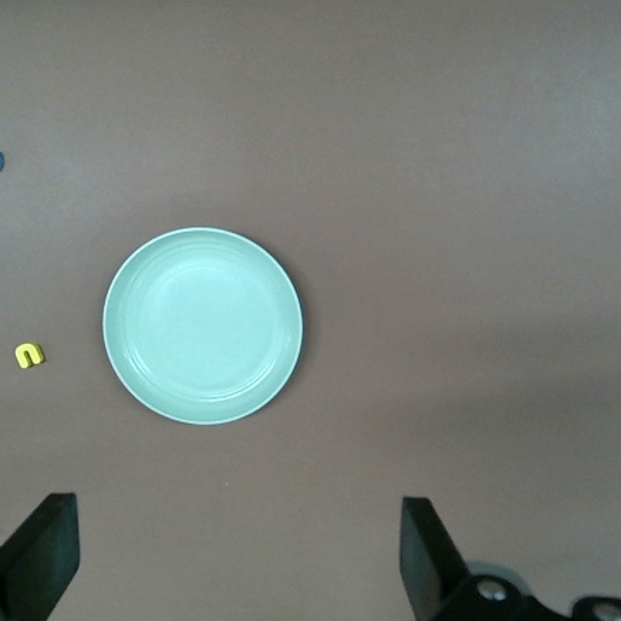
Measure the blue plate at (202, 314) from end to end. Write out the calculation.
Actual size ≈ 19.9 cm
Edge pixels: (132, 255), (273, 397)
Apparent size = √((273 − 132)² + (397 − 255)²) = 200 px
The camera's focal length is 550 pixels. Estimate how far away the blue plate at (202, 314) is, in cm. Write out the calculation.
Distance from the camera = focal length × actual size ÷ apparent size = 550 × 19.9 ÷ 200 = 54.7 cm
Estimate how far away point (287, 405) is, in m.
0.581
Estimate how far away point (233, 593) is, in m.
0.614
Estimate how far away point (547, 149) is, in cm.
53.7
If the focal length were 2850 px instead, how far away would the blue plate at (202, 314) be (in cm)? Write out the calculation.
Distance from the camera = focal length × actual size ÷ apparent size = 2850 × 19.9 ÷ 200 = 283.6 cm
